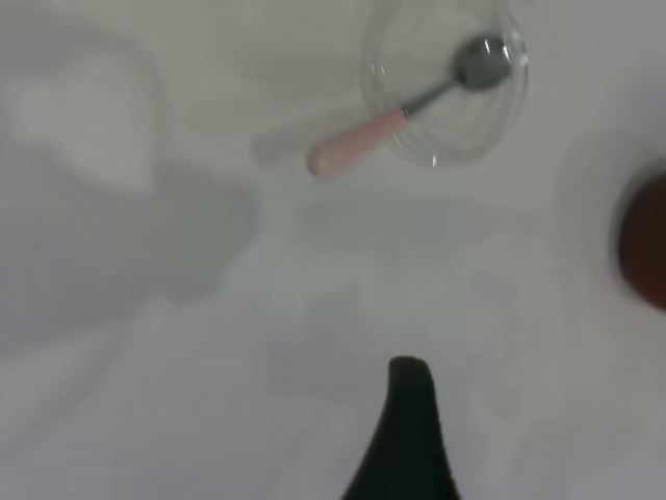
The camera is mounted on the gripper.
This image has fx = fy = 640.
- depth reading for the surface at 11,404: 26.1 centimetres.
- the surface at 413,109 depth from viewpoint: 32.6 centimetres.
- distance camera to the surface at 614,370: 42.9 centimetres.
- farther target (the surface at 351,303, the surface at 93,461): The surface at 351,303.
- line length the surface at 299,449 to the surface at 329,367: 4.5 centimetres.
- the surface at 299,449 distance to camera: 32.7 centimetres.
- the surface at 329,367 camera distance: 32.8 centimetres.
